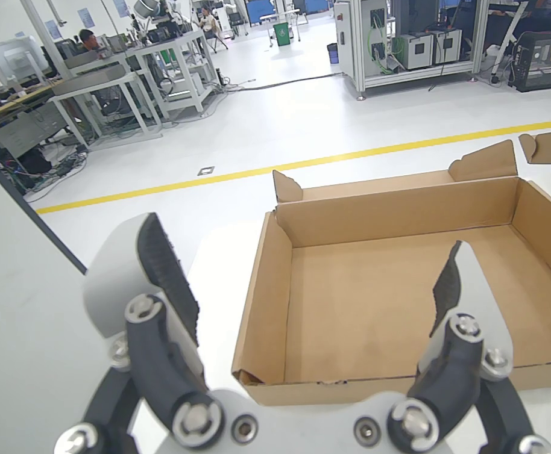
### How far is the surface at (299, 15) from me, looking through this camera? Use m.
5.62

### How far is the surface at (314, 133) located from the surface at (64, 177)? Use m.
2.59

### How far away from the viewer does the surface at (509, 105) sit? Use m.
2.07

